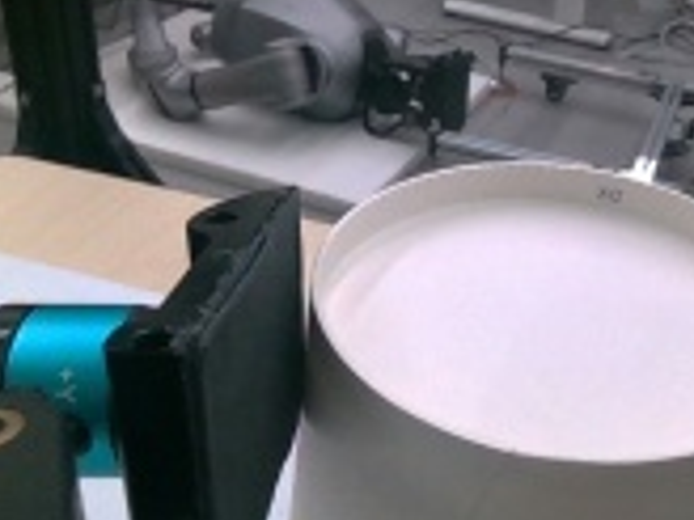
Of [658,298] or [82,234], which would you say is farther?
[82,234]

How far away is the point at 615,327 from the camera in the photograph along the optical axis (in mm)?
84

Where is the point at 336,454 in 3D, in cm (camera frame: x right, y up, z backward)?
(-0.1, -1.7, -8.3)

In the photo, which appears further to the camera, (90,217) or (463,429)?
(90,217)

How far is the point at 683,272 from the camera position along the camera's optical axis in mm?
92

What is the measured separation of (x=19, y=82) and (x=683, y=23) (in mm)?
2078

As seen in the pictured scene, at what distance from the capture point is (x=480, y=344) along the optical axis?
8.1 centimetres

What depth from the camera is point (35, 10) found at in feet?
3.950

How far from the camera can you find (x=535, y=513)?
0.070 metres

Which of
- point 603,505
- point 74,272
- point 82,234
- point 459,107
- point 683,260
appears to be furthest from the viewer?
point 459,107

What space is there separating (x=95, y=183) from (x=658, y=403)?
0.504m

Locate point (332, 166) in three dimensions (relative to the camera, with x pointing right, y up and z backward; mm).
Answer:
(-23, 179, -1778)

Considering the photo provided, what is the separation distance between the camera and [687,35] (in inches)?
101.69

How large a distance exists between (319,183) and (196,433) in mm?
1661

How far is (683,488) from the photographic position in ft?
0.227

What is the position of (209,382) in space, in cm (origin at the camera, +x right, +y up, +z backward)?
(-1.0, -0.9, -7.3)

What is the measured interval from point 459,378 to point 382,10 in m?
2.627

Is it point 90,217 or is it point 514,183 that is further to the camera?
point 90,217

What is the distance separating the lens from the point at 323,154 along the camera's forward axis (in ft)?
5.971

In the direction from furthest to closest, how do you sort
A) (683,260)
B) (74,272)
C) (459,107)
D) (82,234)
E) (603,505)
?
(459,107) > (82,234) > (74,272) > (683,260) > (603,505)

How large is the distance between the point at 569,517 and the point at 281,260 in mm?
37

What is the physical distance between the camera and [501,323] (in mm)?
84

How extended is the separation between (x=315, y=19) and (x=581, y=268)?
5.890ft
